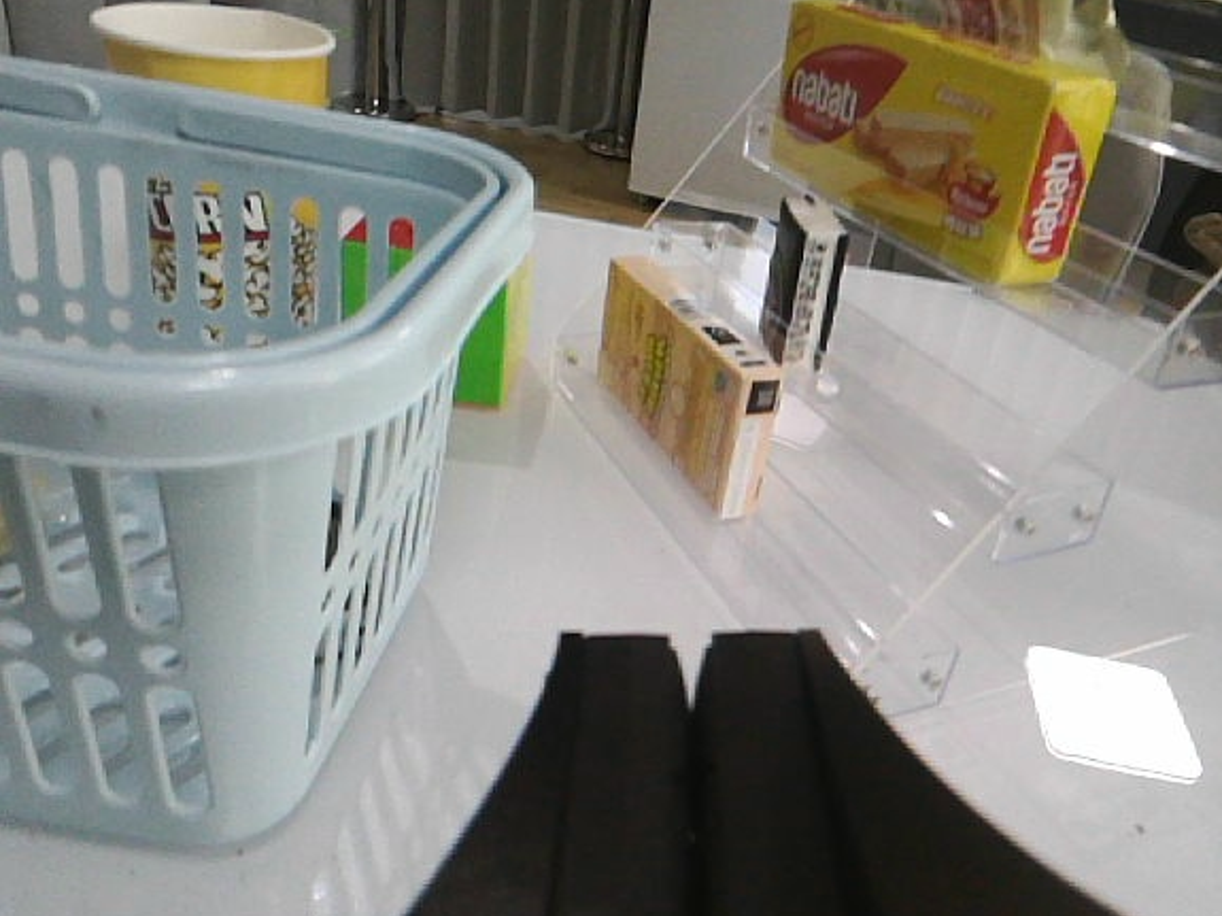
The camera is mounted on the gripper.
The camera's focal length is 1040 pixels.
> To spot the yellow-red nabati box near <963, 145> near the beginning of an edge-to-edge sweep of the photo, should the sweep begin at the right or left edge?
Right.
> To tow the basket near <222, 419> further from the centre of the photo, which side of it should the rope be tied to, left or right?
Left.
